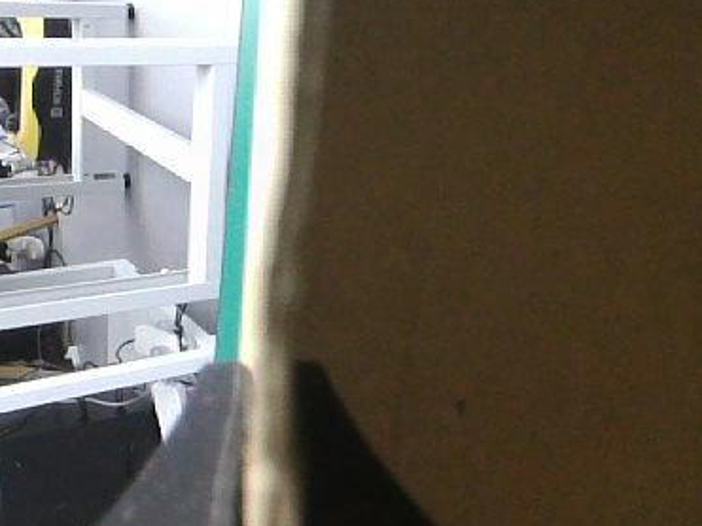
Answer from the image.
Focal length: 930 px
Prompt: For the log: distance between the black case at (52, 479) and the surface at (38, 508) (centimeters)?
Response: About 10cm, straight-line.

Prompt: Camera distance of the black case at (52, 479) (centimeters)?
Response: 302cm.

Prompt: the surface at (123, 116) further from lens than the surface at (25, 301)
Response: Yes

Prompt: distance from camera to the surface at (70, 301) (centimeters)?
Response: It's about 272cm away.

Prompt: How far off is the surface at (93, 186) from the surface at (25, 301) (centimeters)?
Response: About 191cm apart.

